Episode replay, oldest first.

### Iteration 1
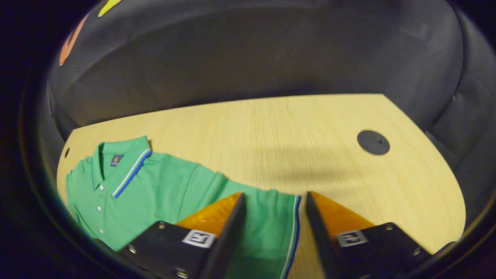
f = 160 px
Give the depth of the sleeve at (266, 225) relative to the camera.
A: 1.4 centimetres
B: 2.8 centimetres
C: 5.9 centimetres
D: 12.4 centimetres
D
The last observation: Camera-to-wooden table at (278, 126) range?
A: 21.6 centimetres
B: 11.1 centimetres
A
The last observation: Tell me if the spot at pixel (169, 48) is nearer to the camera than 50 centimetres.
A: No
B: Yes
B

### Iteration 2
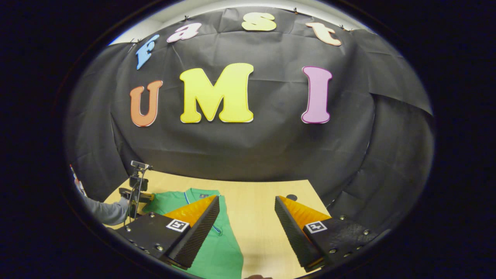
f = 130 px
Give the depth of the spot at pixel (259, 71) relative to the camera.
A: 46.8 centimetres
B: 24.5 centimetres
A
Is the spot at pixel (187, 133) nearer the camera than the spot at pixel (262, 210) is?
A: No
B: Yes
A
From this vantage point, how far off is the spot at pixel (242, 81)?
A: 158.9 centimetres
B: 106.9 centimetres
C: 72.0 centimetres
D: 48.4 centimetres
D

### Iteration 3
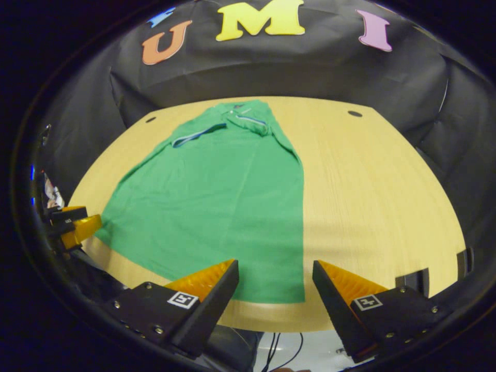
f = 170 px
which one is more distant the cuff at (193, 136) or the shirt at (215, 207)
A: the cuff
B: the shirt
A
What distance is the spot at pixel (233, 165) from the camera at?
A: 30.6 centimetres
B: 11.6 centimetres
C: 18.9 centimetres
A
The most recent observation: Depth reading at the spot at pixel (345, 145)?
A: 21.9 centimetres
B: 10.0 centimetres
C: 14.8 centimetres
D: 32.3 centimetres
D

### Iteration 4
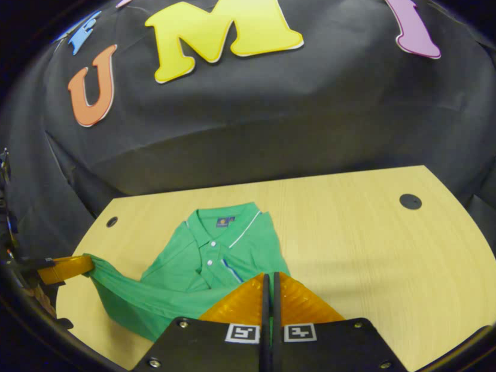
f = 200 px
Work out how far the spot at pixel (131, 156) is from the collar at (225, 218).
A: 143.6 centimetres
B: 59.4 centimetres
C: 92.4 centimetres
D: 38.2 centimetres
D
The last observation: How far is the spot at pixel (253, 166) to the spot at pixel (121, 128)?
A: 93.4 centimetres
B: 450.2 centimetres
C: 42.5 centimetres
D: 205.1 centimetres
C
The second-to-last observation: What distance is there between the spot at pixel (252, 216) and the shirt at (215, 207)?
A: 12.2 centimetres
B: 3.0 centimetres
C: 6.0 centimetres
C
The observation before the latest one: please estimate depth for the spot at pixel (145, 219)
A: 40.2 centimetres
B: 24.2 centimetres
B
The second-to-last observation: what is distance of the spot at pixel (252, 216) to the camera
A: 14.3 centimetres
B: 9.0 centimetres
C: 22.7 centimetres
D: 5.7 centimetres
C
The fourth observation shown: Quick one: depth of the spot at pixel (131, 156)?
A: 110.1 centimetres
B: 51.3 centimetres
B
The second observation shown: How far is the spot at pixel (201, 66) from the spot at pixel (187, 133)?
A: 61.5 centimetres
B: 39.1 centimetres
B
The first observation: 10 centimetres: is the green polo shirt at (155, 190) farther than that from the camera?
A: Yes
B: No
A
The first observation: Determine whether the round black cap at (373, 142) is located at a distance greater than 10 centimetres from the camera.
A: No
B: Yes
B
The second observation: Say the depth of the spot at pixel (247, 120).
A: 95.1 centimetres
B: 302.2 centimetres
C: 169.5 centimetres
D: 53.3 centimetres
D
